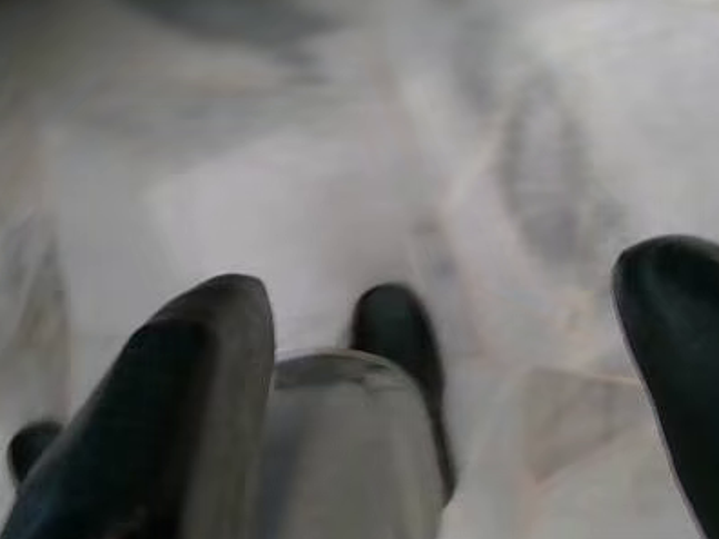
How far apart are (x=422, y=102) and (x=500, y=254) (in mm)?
148

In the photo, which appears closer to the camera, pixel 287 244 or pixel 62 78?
pixel 287 244

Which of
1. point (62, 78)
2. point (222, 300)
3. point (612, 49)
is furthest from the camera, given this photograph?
point (62, 78)

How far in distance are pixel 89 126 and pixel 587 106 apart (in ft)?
1.600

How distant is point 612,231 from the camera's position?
0.615m

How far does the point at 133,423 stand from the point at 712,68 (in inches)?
25.61

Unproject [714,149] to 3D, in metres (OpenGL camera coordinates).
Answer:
(0.293, 0.099, -0.604)

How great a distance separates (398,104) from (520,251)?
0.165 metres

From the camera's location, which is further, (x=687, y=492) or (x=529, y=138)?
(x=529, y=138)

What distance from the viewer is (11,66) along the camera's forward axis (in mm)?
811

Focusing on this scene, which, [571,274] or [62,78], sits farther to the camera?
[62,78]

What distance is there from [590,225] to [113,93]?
497 millimetres

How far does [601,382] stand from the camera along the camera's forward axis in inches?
24.21

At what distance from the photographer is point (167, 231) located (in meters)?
0.674

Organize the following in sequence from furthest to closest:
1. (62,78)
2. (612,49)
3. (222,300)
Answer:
(62,78) → (612,49) → (222,300)

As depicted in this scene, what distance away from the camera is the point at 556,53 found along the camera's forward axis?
2.036ft

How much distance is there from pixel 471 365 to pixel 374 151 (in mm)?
201

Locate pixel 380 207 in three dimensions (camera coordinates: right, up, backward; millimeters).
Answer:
(18, 54, -636)

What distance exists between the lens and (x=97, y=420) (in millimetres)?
63

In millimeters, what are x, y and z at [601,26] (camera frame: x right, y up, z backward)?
(205, 206, -616)

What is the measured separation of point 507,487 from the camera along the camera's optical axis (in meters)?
0.624

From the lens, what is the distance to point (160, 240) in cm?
67.2

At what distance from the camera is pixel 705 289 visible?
0.080 m
